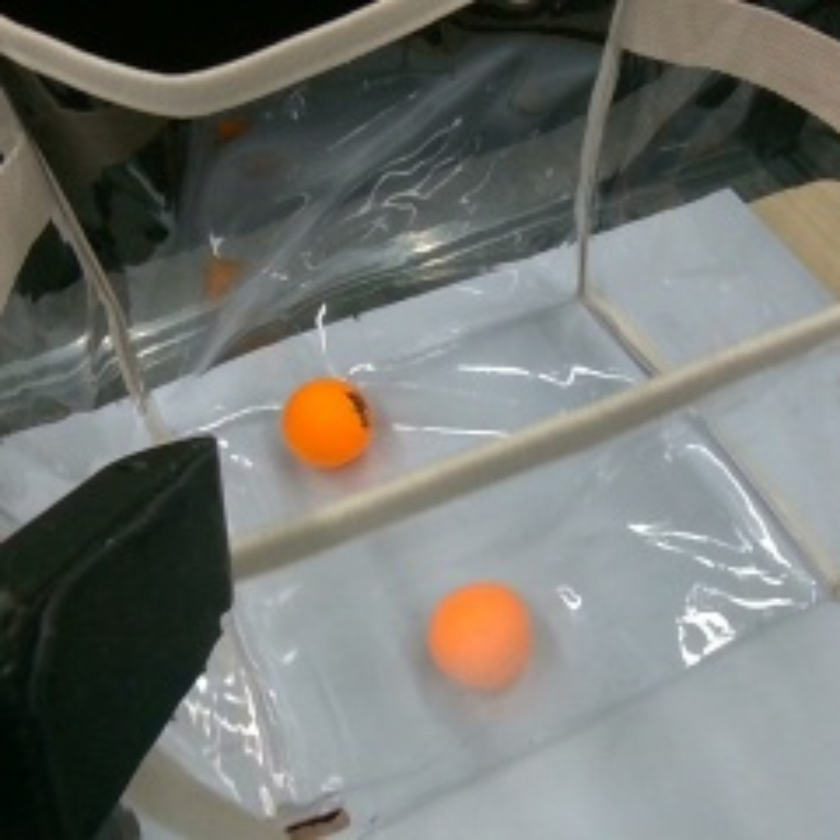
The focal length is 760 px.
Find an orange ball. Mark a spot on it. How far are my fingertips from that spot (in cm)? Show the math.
Where the fingertips would meet: at (573, 463), depth ≈ 11.2 cm
Orange ball: at (481, 638), depth ≈ 28.8 cm
Ahead = object depth - fingertip depth = 28.8 - 11.2 = 17.6 cm
Right of the fingertips ≈ -2.1 cm
Down from the fingertips ≈ 7.7 cm
Total distance = √(ahead² + right² + down²) = √(17.6² + (-2.1)² + 7.7²) = 19.3 cm
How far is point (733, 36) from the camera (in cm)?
26.6
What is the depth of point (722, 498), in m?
0.351
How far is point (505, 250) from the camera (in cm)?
40.2
